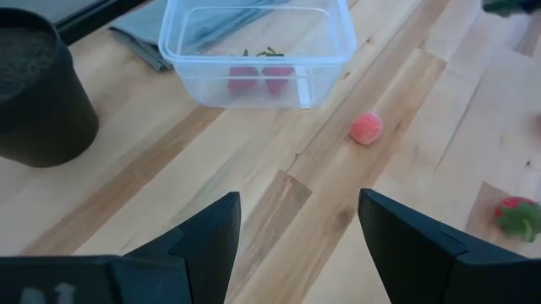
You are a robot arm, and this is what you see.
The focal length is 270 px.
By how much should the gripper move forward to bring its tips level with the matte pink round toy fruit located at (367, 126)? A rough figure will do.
18 centimeters.
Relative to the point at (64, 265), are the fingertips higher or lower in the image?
Higher.
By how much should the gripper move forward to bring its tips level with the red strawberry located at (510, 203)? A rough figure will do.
12 centimeters.
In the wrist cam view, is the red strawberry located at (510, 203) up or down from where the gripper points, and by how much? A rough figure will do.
Down 7 centimeters.
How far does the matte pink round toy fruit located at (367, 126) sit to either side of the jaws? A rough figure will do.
Right 9 centimeters.
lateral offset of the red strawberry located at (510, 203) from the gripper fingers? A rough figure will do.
Right 20 centimeters.
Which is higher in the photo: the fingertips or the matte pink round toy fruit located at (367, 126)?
The matte pink round toy fruit located at (367, 126).
